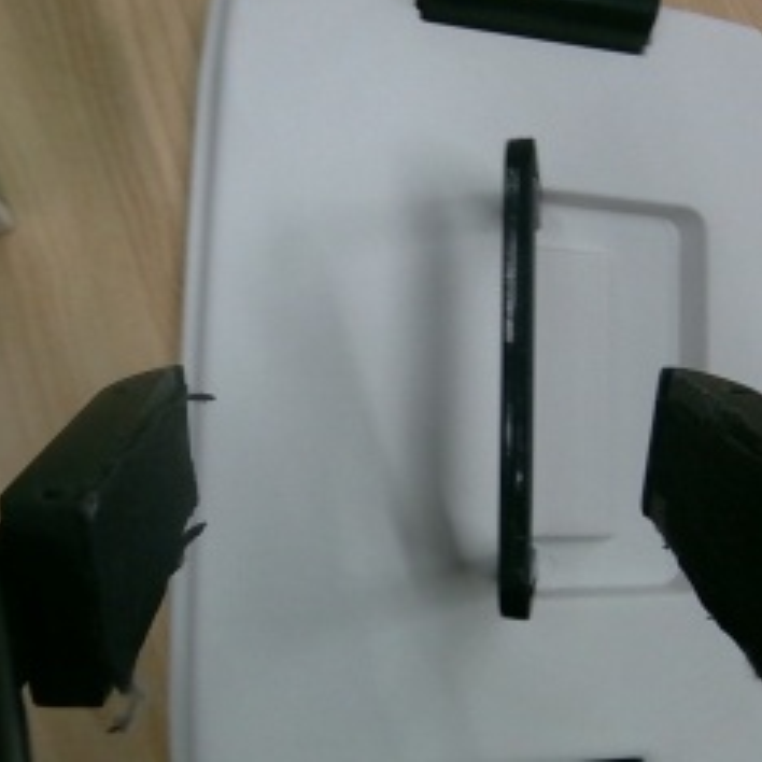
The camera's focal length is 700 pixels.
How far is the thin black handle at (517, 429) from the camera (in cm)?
15.1
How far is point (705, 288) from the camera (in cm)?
20.4
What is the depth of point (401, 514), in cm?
17.9
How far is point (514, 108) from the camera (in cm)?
19.3
